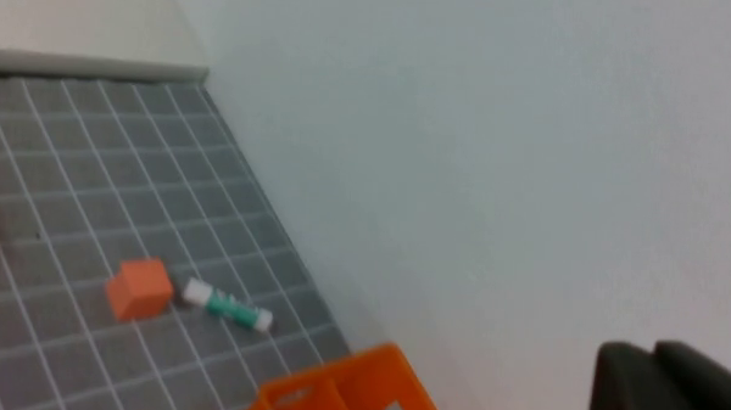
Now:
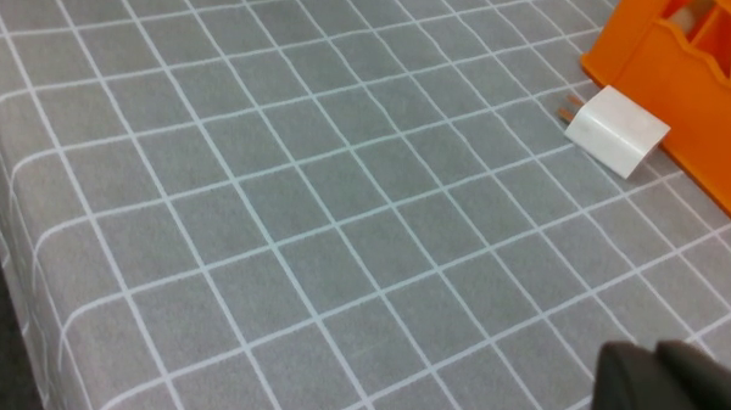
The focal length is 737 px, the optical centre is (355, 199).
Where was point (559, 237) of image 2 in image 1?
out of view
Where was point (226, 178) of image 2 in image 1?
out of view
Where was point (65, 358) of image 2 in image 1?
out of view
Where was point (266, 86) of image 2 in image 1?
out of view
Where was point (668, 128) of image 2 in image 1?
out of view
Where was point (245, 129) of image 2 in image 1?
out of view
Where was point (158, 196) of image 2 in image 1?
out of view
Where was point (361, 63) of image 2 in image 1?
out of view
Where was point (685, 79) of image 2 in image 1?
out of view
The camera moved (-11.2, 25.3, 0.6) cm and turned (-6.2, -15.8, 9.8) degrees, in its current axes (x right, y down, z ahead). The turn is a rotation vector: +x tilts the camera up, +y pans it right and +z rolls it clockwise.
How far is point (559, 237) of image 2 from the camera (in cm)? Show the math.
Match in image 1: out of view, so can't triangulate
Estimated depth ≈ 45.4 cm
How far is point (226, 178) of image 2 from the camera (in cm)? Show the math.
Match in image 1: out of view, so can't triangulate
Estimated depth ≈ 42.0 cm
